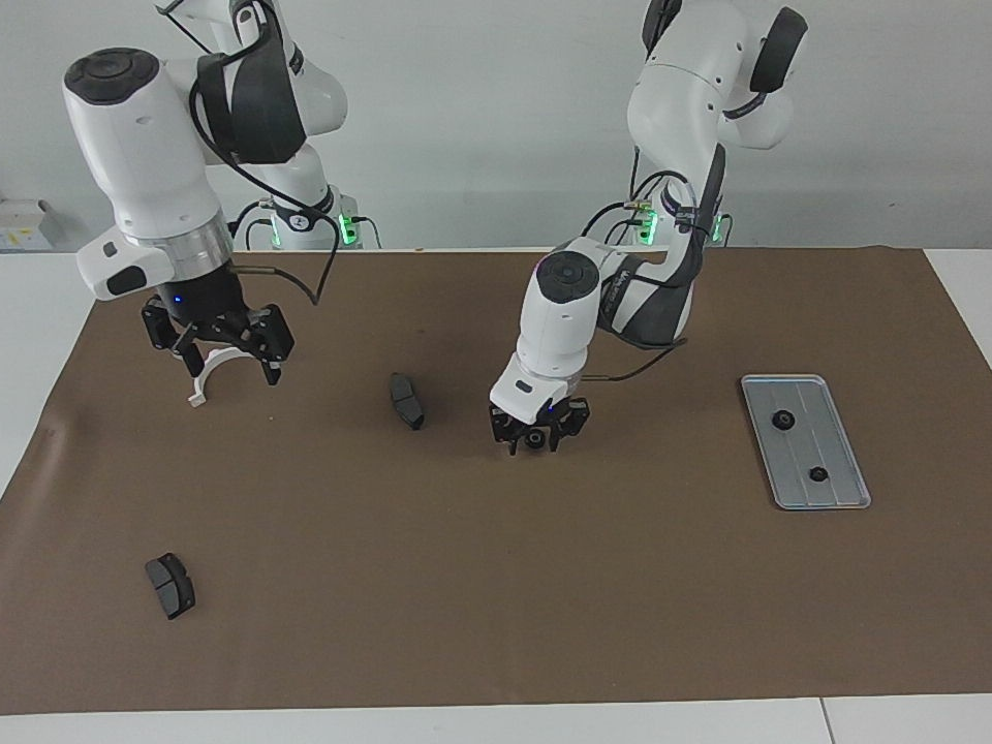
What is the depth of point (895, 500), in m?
0.951
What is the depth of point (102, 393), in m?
1.030
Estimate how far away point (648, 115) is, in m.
0.751
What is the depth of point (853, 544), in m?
0.906
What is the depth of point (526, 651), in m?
0.814
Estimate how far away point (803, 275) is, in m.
1.213
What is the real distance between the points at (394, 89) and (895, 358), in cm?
130.2
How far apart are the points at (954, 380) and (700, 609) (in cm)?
63.3
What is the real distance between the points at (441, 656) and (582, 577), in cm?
21.3
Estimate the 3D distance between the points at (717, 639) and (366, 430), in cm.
58.5
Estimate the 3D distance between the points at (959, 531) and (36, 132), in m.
2.228
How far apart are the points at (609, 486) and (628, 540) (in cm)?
8.8
